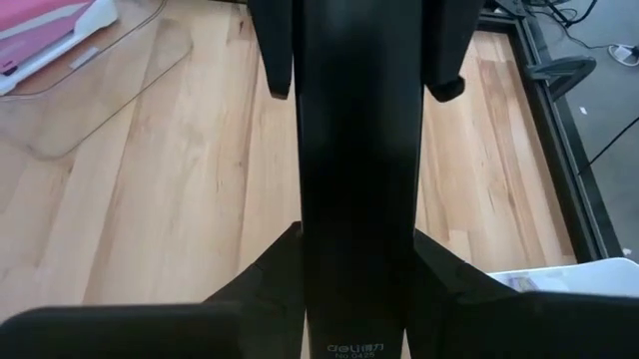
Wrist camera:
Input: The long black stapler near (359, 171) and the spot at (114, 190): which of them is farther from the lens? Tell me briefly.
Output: I think the spot at (114, 190).
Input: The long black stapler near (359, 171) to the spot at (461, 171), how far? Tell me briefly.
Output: That's roughly 37.4 cm.
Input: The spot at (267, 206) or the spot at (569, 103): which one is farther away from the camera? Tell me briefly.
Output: I think the spot at (569, 103).
